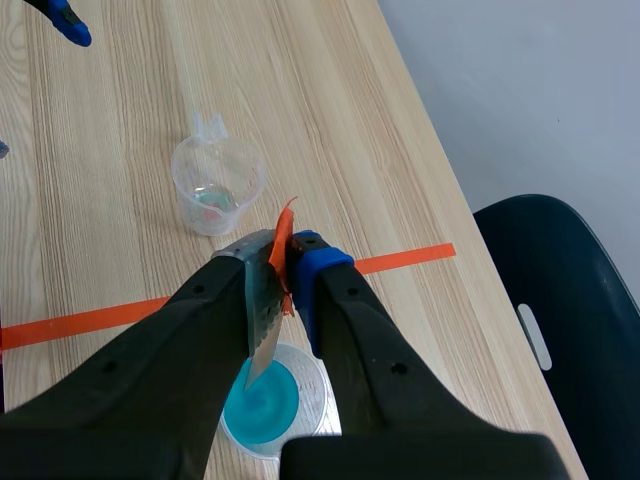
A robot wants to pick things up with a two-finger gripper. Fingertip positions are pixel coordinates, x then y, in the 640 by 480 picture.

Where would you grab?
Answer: [[157, 185], [188, 175]]

